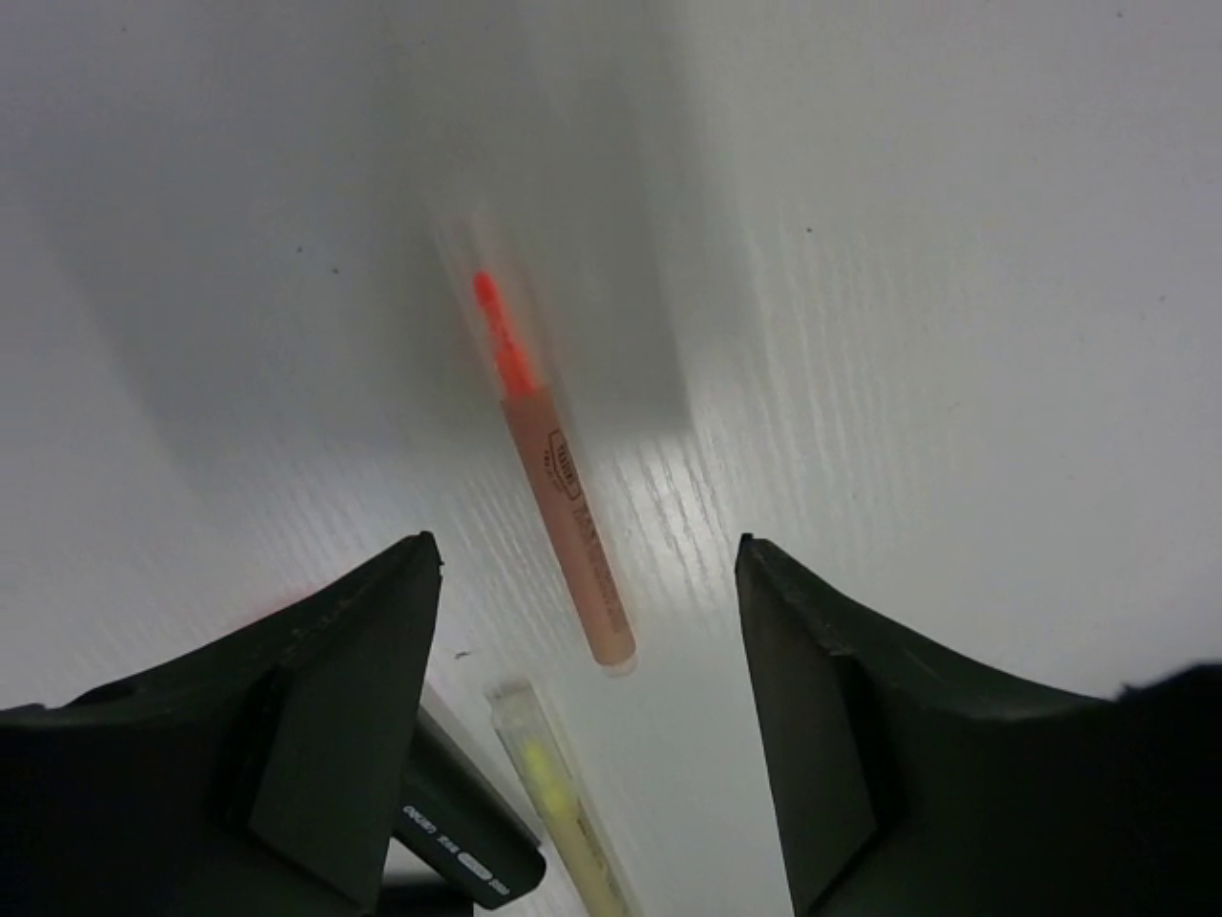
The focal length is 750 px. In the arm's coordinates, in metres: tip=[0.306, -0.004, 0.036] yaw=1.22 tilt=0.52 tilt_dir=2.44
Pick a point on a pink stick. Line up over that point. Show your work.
Pink stick: pixel (554, 478)
Where the gripper would land: (565, 491)
Gap right in the picture ≈ -0.002 m
Gap up in the picture ≈ 0.003 m
Picture right, in the arm's axes = (cos(yaw), sin(yaw)) = (cos(1.22), sin(1.22)) = (0.344, 0.939)
Picture up, in the arm's axes = (-sin(yaw), cos(yaw)) = (-0.939, 0.344)
Move = gap right × picture right + gap up × picture up = -0.002 × (0.344, 0.939) + 0.003 × (-0.939, 0.344) = (-0.004, -0.001) m
New position = tip + move = (0.306, -0.004) + (-0.004, -0.001) = (0.302, -0.005) m
Distance to move = √((-0.004)² + (-0.001)²) = 0.004 m
Lined up to begin with (within 0.02 m)? 0.004 < 0.02, so yes
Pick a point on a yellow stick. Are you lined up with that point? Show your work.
Yellow stick: pixel (554, 803)
Where the gripper would land: (565, 491)
Gap right in the picture ≈ -0.006 m
Gap up in the picture ≈ -0.097 m
Picture right, in the arm's axes = (cos(yaw), sin(yaw)) = (cos(1.22), sin(1.22)) = (0.344, 0.939)
Picture up, in the arm's axes = (-sin(yaw), cos(yaw)) = (-0.939, 0.344)
Move = gap right × picture right + gap up × picture up = -0.006 × (0.344, 0.939) + (-0.097) × (-0.939, 0.344) = (0.089, -0.039) m
New position = tip + move = (0.306, -0.004) + (0.089, -0.039) = (0.395, -0.043) m
Distance to move = √(0.089² + (-0.039)²) = 0.097 m
Lined up (within 0.02 m)? 0.097 ≥ 0.02, so no
